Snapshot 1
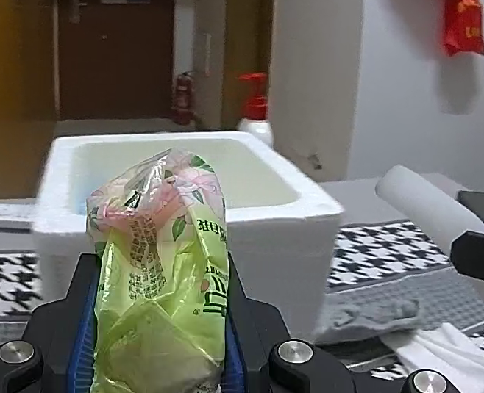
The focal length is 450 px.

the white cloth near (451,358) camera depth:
14.1 in
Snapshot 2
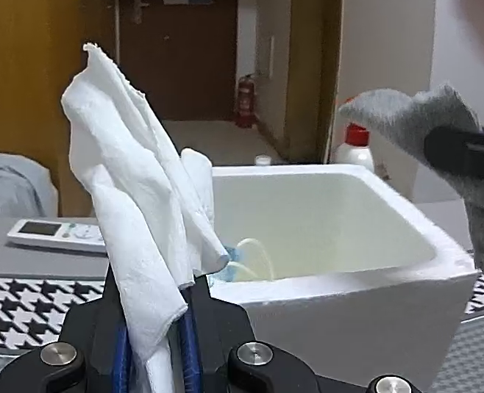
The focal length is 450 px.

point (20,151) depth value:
54.6 in
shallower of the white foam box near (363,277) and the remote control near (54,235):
the white foam box
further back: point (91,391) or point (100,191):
point (100,191)
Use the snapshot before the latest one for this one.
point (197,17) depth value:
142.1 in
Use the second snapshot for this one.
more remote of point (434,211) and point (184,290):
point (434,211)
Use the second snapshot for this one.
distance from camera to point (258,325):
8.1 in
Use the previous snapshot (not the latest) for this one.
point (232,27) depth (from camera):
112.3 in
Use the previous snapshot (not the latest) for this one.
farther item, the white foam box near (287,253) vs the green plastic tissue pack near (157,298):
the white foam box
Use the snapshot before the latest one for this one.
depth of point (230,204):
15.6 in
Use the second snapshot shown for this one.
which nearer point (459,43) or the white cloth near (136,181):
the white cloth near (136,181)
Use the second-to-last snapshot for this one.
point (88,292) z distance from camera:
3.8 in
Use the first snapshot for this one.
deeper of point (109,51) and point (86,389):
point (109,51)
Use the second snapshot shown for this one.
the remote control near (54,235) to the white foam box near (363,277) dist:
16.4 in
